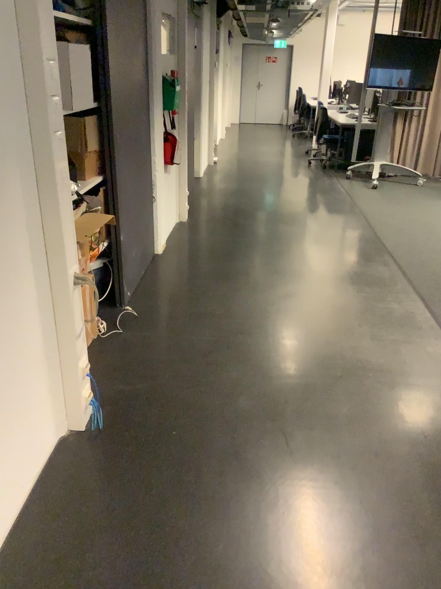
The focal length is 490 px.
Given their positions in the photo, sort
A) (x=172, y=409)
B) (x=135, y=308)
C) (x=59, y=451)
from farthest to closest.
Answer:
(x=135, y=308), (x=172, y=409), (x=59, y=451)

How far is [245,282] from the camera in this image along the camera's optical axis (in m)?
3.65

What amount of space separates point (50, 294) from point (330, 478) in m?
1.29

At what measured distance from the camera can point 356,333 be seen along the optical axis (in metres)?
2.98

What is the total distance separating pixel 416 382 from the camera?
2.52 meters

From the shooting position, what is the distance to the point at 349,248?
4.42 meters

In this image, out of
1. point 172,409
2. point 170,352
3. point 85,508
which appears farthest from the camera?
point 170,352

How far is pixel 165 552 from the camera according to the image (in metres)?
1.61

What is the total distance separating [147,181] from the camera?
3266 millimetres

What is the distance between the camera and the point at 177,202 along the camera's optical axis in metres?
4.91

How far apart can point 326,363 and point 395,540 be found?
1093 mm

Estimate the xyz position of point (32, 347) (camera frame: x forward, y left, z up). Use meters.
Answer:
(1.76, 0.67, -0.21)

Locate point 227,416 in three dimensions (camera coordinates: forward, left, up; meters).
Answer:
(2.24, -0.04, -0.59)

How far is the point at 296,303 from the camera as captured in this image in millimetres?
3344

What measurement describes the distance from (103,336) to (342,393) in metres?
1.35

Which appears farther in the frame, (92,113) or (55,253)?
(92,113)

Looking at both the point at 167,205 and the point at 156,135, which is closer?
the point at 156,135

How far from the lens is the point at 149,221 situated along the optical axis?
135 inches

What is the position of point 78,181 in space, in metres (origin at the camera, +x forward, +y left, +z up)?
(2.61, 0.76, 0.57)

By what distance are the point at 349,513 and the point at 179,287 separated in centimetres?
209

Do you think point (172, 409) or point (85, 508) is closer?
point (85, 508)

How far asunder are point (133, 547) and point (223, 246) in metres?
3.04

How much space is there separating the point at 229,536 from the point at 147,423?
67cm
